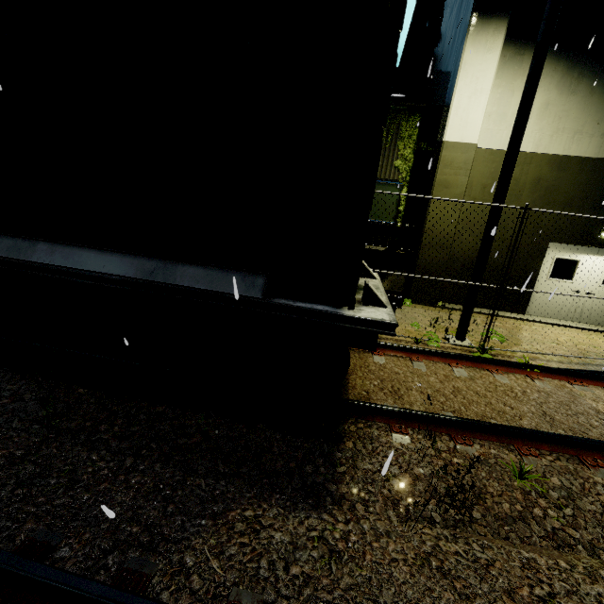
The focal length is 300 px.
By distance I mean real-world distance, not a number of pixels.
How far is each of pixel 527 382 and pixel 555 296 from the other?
22.5 ft

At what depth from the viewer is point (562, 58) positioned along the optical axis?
8453 mm

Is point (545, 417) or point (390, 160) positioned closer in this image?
point (545, 417)

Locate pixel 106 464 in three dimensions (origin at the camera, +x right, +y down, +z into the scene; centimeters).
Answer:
(-182, 151, 280)

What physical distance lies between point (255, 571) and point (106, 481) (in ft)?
4.96

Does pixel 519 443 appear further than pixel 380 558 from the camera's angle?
Yes

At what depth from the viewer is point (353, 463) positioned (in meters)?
3.11

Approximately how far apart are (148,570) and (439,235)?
10.2 metres

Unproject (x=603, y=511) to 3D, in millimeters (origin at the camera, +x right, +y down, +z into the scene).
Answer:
(2902, 2021, 2906)

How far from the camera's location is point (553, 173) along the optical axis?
9.17 metres

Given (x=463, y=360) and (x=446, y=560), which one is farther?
(x=463, y=360)

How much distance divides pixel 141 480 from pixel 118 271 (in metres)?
2.10

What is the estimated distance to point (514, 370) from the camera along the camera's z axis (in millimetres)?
5488

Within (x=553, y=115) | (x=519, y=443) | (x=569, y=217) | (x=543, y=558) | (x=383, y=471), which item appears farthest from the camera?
(x=569, y=217)

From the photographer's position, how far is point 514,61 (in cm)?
864

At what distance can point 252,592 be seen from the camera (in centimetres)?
192

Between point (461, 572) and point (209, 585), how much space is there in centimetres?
182

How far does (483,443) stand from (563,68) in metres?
10.9

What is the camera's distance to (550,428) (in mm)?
3994

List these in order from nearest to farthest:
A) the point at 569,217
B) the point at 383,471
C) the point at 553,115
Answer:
the point at 383,471, the point at 553,115, the point at 569,217

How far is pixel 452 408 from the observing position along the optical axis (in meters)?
4.20

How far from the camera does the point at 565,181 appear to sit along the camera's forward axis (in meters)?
9.17

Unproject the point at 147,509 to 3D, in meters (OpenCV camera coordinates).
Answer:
(-1.23, 1.65, 2.40)
